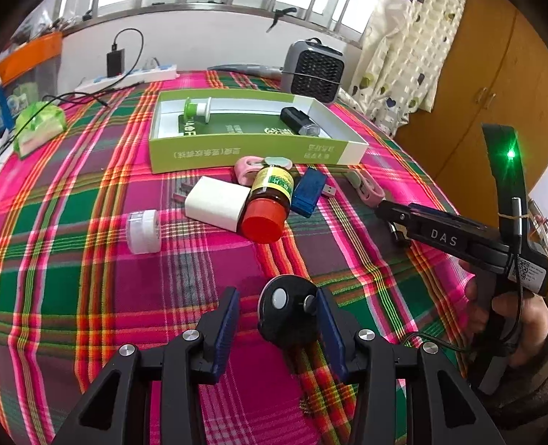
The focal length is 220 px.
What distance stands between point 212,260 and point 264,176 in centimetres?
6.9

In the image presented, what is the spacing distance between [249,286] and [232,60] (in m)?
0.720

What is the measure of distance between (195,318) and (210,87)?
41.4cm

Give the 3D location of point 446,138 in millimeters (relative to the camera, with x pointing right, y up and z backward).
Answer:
(791, 403, -735)

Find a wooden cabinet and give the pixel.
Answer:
[492, 92]

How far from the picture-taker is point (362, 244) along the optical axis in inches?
6.95

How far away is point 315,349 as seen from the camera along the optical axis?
11.2cm

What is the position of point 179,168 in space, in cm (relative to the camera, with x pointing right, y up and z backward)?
(-8.3, 4.8, -17.9)

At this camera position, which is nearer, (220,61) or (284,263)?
(284,263)

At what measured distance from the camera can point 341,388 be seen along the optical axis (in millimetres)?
97

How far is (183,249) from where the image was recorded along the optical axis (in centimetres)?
13.5

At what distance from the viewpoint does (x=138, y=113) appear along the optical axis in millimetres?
244

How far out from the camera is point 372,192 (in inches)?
8.06

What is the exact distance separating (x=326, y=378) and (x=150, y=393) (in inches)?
3.69

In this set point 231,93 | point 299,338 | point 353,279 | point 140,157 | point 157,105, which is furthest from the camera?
point 231,93

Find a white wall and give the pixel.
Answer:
(204,42)

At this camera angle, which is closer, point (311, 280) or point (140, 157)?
point (311, 280)

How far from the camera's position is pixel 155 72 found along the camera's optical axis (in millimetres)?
346

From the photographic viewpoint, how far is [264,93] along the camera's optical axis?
11.29 inches
